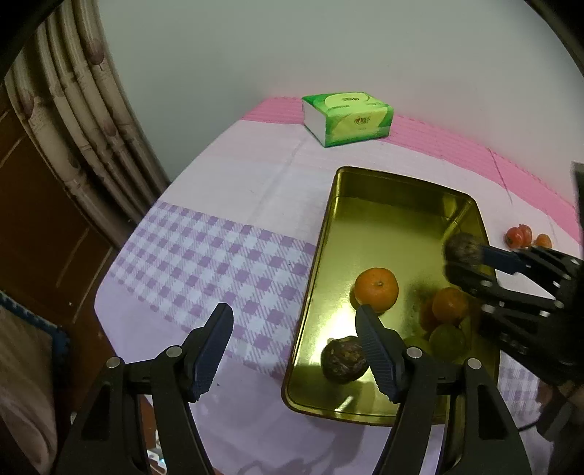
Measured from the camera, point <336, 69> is 369 mm away.
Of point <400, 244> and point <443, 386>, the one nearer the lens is point <443, 386>.
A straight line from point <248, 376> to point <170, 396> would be 134 mm long.
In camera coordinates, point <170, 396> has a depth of 50 mm.
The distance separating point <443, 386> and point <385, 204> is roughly 230 mm.
